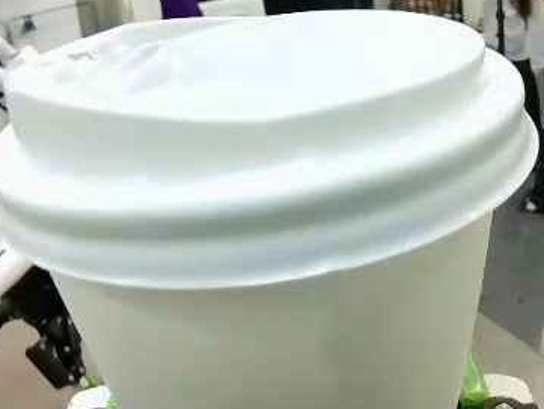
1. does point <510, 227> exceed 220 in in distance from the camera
no
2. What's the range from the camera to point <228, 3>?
5010 mm
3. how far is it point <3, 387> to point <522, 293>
2197 mm
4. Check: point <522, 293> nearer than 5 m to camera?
yes
